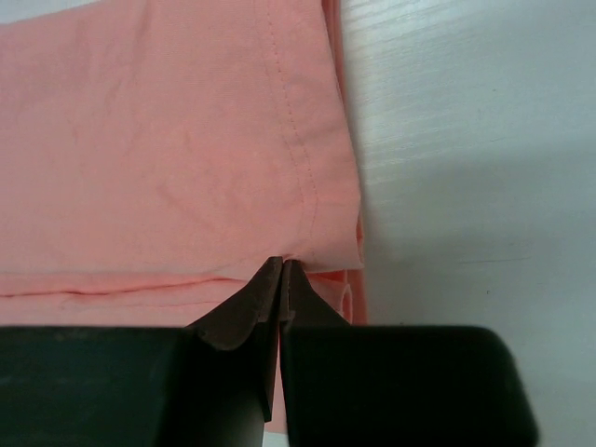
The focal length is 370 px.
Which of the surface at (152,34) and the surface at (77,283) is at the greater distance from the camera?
surface at (77,283)
